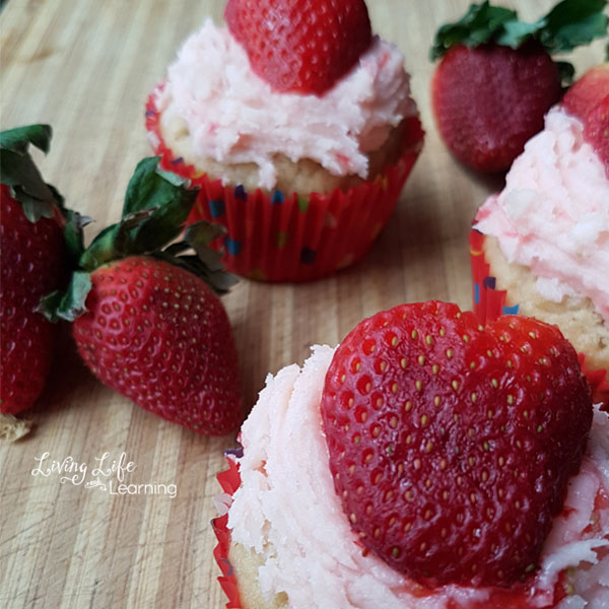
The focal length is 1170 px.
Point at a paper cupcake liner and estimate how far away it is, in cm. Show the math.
Position in the image: (292, 215)
Opposite edges: (195, 207), (386, 223)
Span in pixels = √((386 − 195)² + (223 − 207)²) = 192 px
Actual span ≈ 4.7 cm
Distance = focal length × actual span ÷ span in pixels = 1170 × 4.7 ÷ 192 = 28.6 cm
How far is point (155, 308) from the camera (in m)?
0.24
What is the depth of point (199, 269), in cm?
26.8
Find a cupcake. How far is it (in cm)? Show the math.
Position in the image: (409, 481)
Opposite edges: (220, 505), (607, 445)
Span in pixels = √((607 − 220)² + (505 − 445)²) = 392 px
Actual span ≈ 6.6 cm
Distance = focal length × actual span ÷ span in pixels = 1170 × 6.6 ÷ 392 = 19.7 cm
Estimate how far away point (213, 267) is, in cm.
26.9
